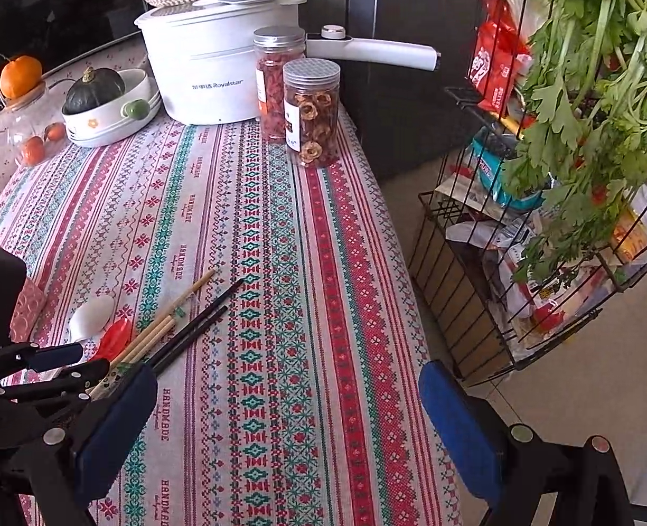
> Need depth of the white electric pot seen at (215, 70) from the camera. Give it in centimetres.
33.2
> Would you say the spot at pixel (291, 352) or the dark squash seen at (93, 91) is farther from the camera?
dark squash seen at (93, 91)
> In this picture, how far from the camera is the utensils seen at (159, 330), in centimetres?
23.4
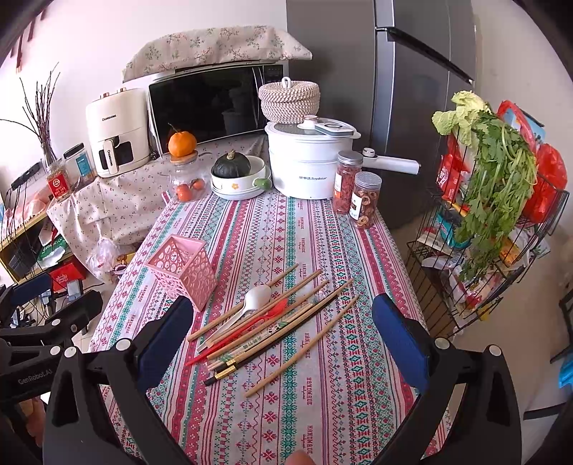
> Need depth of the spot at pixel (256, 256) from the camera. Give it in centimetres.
43.3
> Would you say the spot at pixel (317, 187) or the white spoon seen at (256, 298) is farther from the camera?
spot at pixel (317, 187)
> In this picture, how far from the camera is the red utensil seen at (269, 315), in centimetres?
32.7
